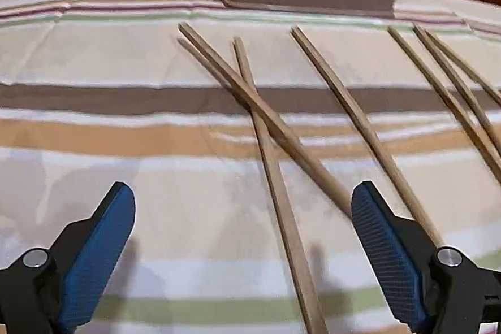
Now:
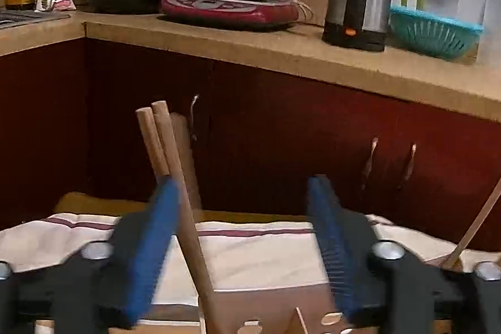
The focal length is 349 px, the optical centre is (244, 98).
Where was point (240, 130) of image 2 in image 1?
out of view
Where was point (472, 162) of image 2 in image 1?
out of view
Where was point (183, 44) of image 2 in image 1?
out of view
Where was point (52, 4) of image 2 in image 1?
out of view
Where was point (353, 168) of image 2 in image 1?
out of view
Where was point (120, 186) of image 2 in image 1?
out of view
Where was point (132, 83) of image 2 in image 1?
out of view
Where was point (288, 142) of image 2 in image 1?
out of view
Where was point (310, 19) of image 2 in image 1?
out of view
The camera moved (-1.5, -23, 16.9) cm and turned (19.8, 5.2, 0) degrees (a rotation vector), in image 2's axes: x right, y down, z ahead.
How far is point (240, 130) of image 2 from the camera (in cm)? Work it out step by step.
Match in image 1: out of view, so can't triangulate
Estimated depth: about 68.3 cm
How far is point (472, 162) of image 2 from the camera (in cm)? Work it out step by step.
Match in image 1: out of view, so can't triangulate
Estimated depth: about 52.8 cm
